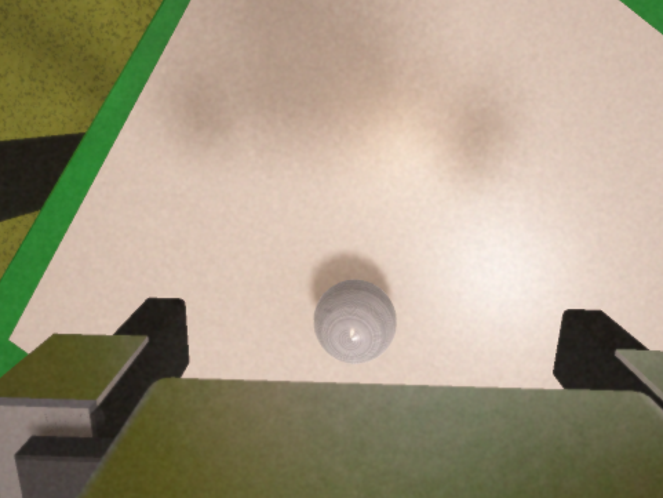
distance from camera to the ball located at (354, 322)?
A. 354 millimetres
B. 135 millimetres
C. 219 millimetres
C. 219 millimetres
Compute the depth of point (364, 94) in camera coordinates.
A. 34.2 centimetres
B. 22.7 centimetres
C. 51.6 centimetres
B. 22.7 centimetres
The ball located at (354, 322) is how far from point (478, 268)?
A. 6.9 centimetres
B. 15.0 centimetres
A. 6.9 centimetres
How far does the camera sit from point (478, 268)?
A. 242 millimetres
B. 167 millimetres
A. 242 millimetres
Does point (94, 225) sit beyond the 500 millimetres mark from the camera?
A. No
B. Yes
A. No
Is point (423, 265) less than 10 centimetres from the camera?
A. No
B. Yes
A. No
